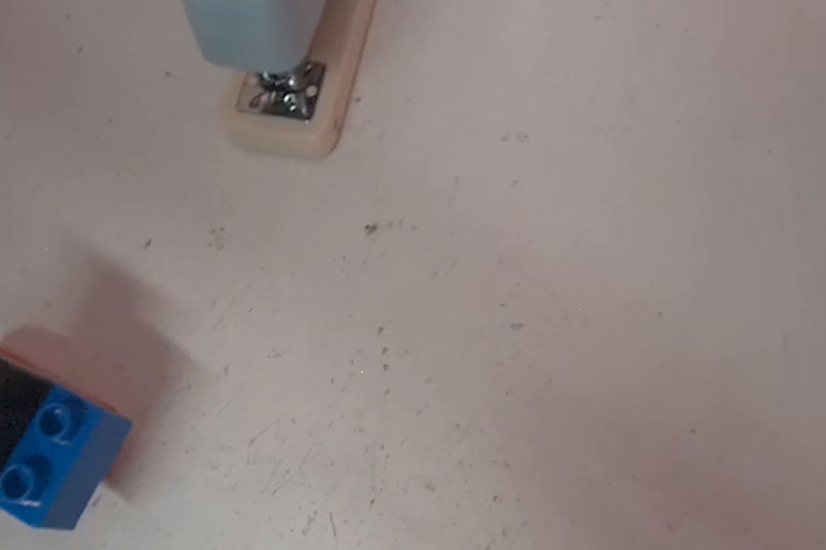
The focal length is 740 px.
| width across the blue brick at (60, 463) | 2.3 cm |
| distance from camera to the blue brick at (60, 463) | 19.0 cm |
